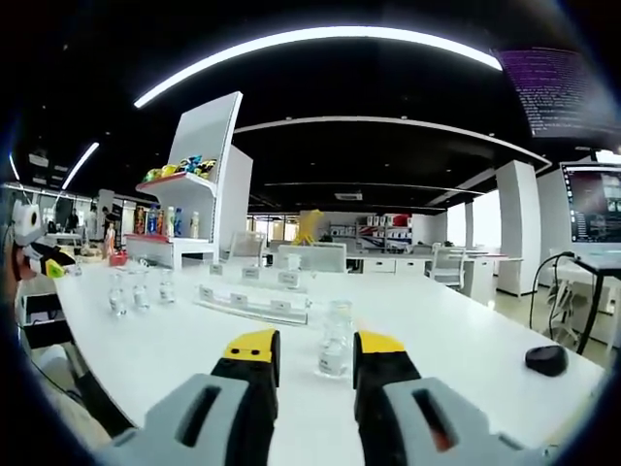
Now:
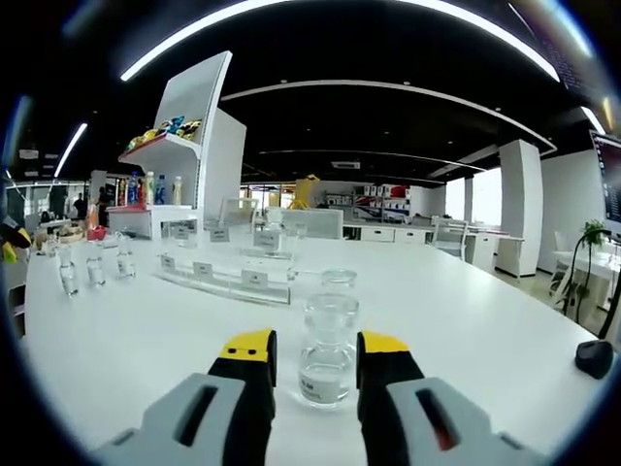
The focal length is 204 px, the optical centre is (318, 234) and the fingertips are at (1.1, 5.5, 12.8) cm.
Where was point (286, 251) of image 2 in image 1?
[301, 286]
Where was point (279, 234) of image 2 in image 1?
[298, 275]
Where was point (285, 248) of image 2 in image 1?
[300, 283]
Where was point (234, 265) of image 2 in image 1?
[260, 296]
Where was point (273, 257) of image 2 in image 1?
[291, 291]
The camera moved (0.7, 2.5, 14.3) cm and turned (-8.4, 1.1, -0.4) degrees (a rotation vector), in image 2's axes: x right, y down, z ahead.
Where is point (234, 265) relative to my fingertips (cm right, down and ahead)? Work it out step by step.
Match in image 1: (260, 296)
Lens distortion: too large to triangulate
Depth by eye: about 34.1 cm
Right of the camera: about -15.2 cm
Down from the camera: about 5.6 cm
From the fingertips = (right, down, depth) - fingertips = (-15.2, 5.6, 34.1) - (1.1, 5.5, 12.8) = (-16.3, 0.1, 21.3) cm
Would the fingertips close on that exact spot? no
